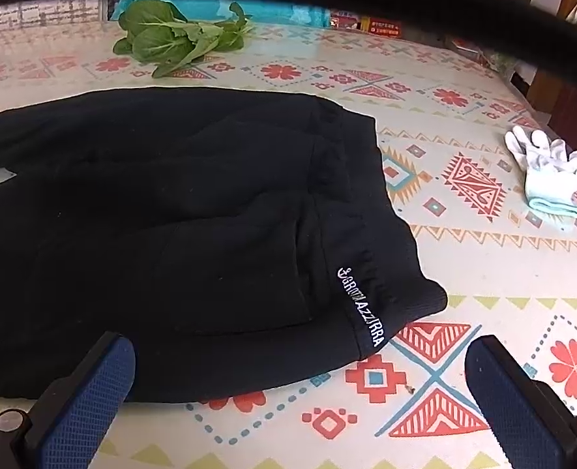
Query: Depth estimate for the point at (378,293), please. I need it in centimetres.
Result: Estimated at 27.9 cm.
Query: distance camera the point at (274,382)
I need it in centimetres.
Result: That's 22.9 cm.
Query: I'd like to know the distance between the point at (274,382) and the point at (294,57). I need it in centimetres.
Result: approx 52.1 cm
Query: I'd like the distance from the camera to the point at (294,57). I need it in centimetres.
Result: Somewhere near 59.5 cm.
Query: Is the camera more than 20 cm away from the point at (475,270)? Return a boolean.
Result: True
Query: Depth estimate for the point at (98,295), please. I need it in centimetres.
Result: The point at (98,295) sits about 25.6 cm away.
